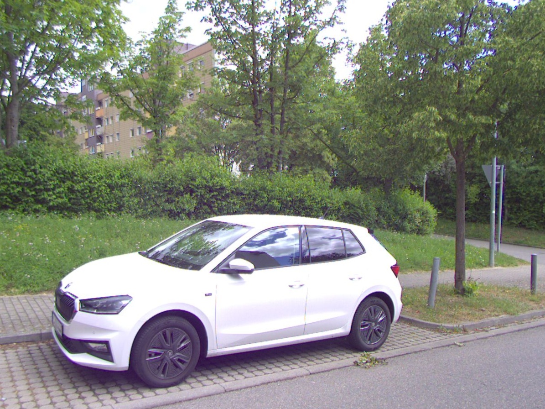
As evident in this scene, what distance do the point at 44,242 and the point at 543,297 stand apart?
9.12m

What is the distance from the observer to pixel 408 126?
7.24 meters

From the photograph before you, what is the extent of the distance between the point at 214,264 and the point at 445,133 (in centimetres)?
579

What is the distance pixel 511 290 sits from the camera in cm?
930

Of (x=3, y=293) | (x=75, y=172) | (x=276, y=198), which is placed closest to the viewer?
(x=3, y=293)

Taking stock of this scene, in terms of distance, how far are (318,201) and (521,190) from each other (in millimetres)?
16229

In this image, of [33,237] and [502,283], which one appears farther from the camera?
[502,283]

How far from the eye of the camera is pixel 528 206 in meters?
26.6

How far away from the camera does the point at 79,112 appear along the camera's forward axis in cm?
1195

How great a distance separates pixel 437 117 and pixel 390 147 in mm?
1729

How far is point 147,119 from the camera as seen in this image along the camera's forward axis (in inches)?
493

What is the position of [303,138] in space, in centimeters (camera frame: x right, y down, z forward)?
(148, -313, 2278)

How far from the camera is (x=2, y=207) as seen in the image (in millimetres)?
8631

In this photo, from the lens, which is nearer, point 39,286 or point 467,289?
point 39,286

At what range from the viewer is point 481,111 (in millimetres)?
8267

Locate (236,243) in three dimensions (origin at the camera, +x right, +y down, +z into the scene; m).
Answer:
(-0.36, 0.37, 4.40)

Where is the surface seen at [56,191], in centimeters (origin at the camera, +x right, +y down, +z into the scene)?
(-489, -29, 966)

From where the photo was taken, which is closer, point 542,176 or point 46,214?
point 46,214

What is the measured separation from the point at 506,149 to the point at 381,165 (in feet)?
6.62

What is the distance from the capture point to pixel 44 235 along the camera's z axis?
24.9 ft

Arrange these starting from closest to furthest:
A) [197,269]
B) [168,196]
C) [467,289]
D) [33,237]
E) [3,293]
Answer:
[197,269] → [3,293] → [33,237] → [467,289] → [168,196]

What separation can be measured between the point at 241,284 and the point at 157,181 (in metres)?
7.78

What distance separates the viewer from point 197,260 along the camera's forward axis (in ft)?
13.8
